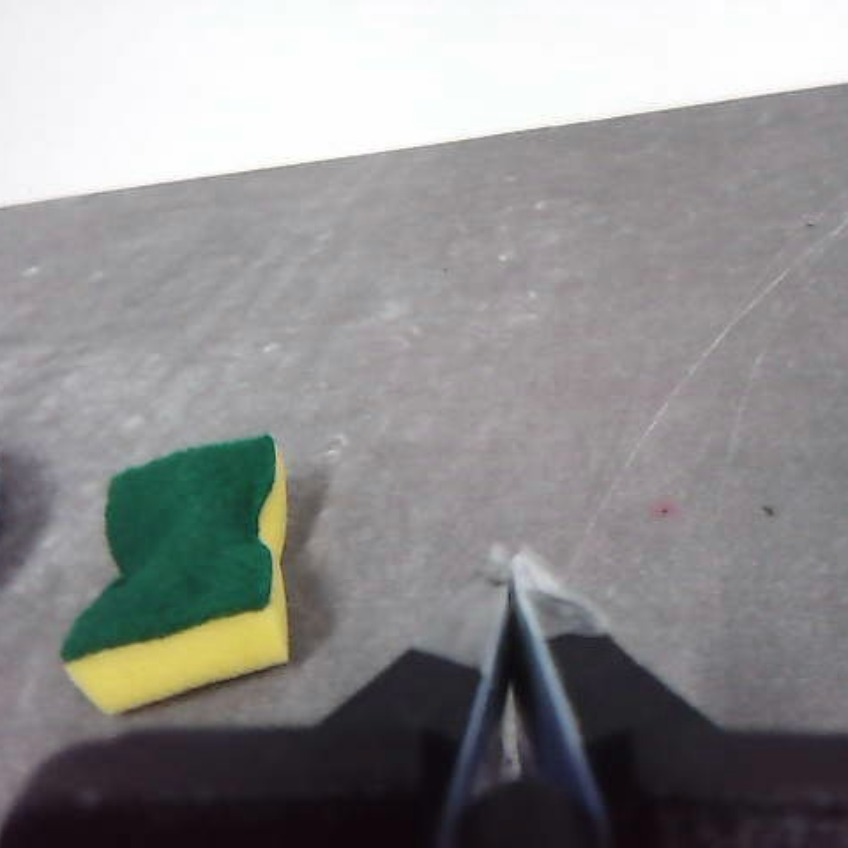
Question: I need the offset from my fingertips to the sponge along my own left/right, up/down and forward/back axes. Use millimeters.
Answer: 103mm to the left, 79mm down, 101mm forward.

